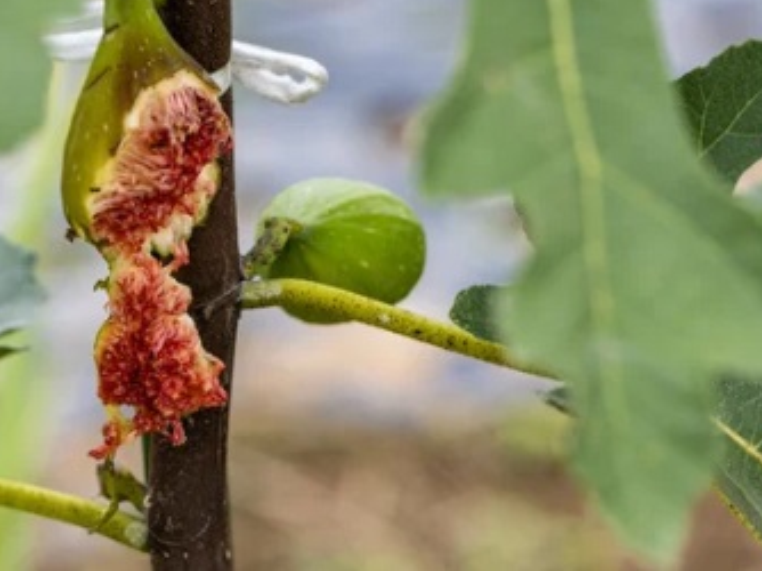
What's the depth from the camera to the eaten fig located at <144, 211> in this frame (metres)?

0.62 metres

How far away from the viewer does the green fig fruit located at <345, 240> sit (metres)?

0.73 metres

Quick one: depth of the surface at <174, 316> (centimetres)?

64 centimetres

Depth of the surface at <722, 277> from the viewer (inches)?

20 inches

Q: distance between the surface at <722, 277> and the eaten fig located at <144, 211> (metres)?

0.17 metres

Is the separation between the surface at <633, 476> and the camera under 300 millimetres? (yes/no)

no

